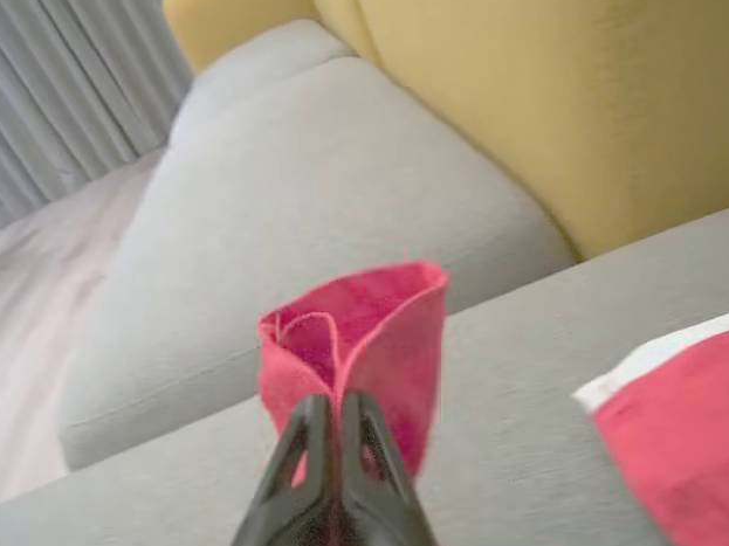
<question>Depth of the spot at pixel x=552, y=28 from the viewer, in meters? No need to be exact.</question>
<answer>0.48 m</answer>
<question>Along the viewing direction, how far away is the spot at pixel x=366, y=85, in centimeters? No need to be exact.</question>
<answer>110 cm</answer>
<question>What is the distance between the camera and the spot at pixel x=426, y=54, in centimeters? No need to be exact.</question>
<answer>91 cm</answer>
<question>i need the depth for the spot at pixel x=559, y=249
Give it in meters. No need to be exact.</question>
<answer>0.56 m</answer>
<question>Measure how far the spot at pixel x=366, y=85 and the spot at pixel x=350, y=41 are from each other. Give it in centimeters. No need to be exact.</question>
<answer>64 cm</answer>
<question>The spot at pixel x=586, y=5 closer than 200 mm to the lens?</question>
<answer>no</answer>
